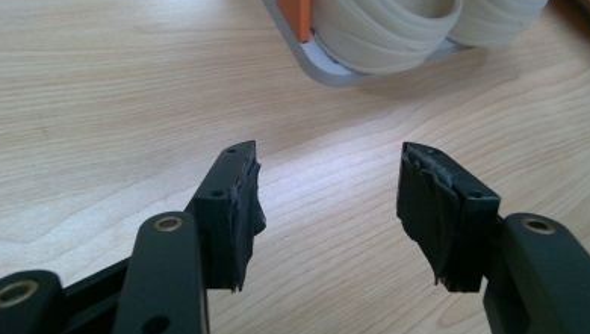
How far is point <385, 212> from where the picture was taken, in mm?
199 millimeters, roughly.
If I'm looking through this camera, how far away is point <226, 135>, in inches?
Roughly 7.3 inches.
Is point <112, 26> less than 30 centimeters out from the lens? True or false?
true
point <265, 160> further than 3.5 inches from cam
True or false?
true
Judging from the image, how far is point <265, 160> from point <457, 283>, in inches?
It comes to 4.9 inches.
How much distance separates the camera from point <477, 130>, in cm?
Depth: 25.3 centimeters.
